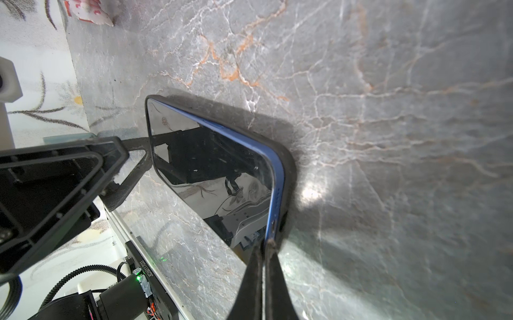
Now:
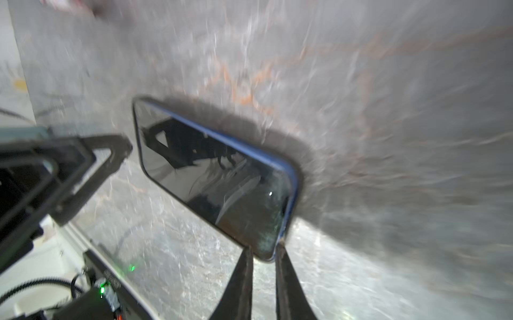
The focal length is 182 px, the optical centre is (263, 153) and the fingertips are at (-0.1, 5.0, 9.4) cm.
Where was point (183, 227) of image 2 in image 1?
[192, 219]
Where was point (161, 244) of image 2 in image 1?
[178, 236]
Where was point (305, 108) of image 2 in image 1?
[293, 71]
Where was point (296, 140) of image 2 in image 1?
[285, 114]
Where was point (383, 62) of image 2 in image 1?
out of view
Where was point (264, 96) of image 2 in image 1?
[250, 66]
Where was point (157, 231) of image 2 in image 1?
[174, 223]
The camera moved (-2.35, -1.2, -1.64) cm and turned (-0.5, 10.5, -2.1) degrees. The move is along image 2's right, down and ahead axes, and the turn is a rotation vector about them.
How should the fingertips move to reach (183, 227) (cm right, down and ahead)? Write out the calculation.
Same point in image 1: (192, 219)
Lens distortion: small
With the camera's turn undone = (192, 219) rotated by (0.5, -10.5, 2.1) degrees = (148, 220)
Parallax in x = 148 - 183 = -35 px
Pixels from centre = 148 - 263 = -115 px
Depth = (focal length · move right - pixels from centre · move ahead) / parallax = (182 · (-2.35) - (-115) · (-1.64)) / (-35) = (-427.7 - 188.6) / (-35) = -616.3 / (-35) = 17.6 cm
Right of the camera ≈ -7.8 cm
Down from the camera ≈ 6.7 cm
Offset = (right, down, depth) - fingertips = (-7.8, 6.7, 17.6) - (-0.1, 5.0, 9.4) = (-7.7, 1.7, 8.2) cm
Between the fingers? no
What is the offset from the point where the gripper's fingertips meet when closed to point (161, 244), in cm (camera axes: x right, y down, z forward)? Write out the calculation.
Same point in image 1: (178, 236)
Lens distortion: small
With the camera's turn undone = (178, 236) rotated by (0.5, -10.5, 2.1) degrees = (130, 239)
Parallax in x = 130 - 161 = -31 px
Pixels from centre = 130 - 263 = -133 px
Depth = (focal length · move right - pixels from centre · move ahead) / parallax = (182 · (-2.35) - (-133) · (-1.64)) / (-31) = (-427.7 - 218.12) / (-31) = -645.82 / (-31) = 20.8 cm
Right of the camera ≈ -11.7 cm
Down from the camera ≈ 9.8 cm
Offset = (right, down, depth) - fingertips = (-11.7, 9.8, 20.8) - (-0.1, 5.0, 9.4) = (-11.6, 4.8, 11.4) cm
Between the fingers? no
